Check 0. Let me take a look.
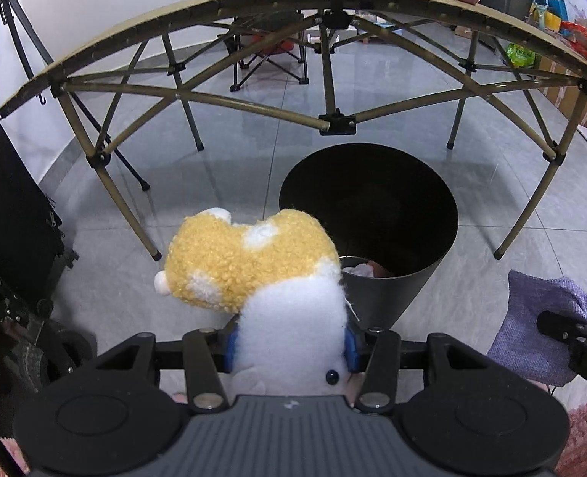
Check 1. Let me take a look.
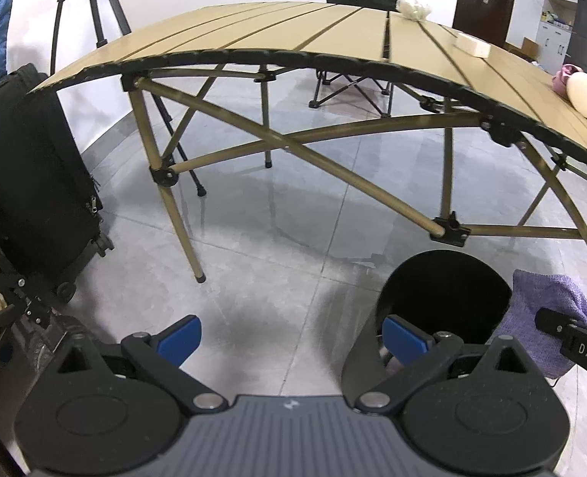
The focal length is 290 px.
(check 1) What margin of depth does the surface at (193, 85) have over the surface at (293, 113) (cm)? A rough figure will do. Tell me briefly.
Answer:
26 centimetres, approximately.
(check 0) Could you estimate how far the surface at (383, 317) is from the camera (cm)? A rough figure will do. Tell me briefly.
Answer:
The camera is 36 centimetres from the surface at (383, 317).
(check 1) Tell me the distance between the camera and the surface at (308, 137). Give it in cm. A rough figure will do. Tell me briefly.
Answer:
Close to 28 centimetres.
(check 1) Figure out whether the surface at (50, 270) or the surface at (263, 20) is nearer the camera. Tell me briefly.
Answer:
That's the surface at (263, 20).
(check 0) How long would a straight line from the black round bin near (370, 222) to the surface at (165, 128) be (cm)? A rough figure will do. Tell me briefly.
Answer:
About 94 centimetres apart.
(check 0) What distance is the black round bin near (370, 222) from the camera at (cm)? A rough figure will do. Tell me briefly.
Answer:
Looks like 49 centimetres.
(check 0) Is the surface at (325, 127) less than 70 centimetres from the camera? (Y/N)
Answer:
Y
